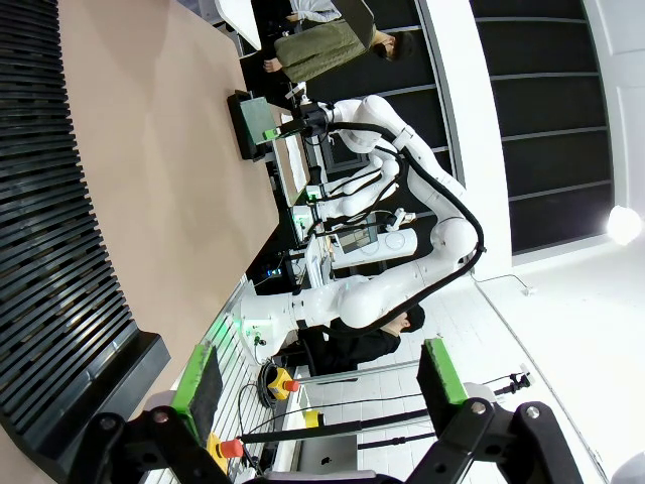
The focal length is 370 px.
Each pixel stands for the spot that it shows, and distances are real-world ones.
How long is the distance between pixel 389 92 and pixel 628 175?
3.819 metres

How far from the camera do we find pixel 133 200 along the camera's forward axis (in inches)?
15.74

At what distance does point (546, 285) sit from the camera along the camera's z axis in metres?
4.155

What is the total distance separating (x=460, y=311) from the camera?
430.8 cm

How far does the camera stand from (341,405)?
3.261 metres

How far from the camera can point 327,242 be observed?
2.967 metres

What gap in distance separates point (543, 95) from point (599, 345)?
336.0 cm

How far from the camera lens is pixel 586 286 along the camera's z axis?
12.437ft

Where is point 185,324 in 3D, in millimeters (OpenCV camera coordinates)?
(-185, 104, 466)

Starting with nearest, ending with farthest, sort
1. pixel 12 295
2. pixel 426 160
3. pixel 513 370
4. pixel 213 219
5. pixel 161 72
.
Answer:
pixel 12 295
pixel 161 72
pixel 213 219
pixel 426 160
pixel 513 370

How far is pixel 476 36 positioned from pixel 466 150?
1.531 metres

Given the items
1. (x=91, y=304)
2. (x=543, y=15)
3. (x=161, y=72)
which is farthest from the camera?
(x=543, y=15)

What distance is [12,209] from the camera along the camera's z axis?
0.195 metres

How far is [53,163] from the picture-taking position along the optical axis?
0.246 m

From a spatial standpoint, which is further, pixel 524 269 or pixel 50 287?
pixel 524 269

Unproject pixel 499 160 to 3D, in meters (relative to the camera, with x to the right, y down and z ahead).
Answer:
(2.349, -1.146, 4.355)

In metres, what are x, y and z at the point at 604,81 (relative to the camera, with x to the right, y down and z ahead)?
(4.182, -2.462, 3.822)

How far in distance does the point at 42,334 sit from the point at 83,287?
0.065m

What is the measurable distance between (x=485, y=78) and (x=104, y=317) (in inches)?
193.01

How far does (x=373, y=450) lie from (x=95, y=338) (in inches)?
114.07

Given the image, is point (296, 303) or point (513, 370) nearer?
point (296, 303)

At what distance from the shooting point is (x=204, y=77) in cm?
69.4

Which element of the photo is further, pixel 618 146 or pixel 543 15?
pixel 618 146
